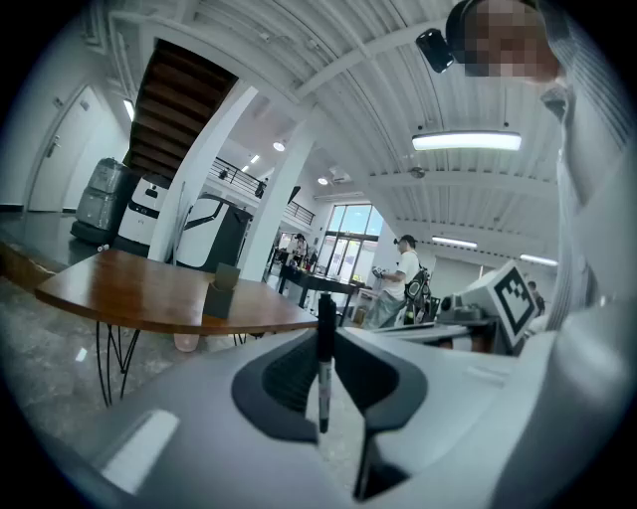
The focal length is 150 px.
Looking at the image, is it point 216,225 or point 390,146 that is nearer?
point 216,225

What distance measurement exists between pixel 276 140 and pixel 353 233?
549.5cm

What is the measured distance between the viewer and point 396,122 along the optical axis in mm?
1362

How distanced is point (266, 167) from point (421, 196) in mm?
7443

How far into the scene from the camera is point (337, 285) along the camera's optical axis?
71.97 inches

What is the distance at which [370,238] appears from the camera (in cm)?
666.7

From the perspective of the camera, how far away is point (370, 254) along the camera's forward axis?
649.6 cm

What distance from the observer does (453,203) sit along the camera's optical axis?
227.7cm

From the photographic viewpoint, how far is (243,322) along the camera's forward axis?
0.442 meters

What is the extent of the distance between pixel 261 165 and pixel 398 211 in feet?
23.202

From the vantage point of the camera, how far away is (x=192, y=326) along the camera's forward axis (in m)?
0.313

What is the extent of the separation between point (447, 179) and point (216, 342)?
11.336 feet

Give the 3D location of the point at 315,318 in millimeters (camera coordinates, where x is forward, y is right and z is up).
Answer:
(690, -27, -312)

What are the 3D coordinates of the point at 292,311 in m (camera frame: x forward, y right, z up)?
(0.695, -0.138, -0.280)

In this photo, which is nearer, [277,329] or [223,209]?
[277,329]

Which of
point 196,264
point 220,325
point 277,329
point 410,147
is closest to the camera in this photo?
point 220,325

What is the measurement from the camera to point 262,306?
0.629 meters

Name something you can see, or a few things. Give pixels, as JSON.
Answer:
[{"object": "marker", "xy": [324, 384]}]
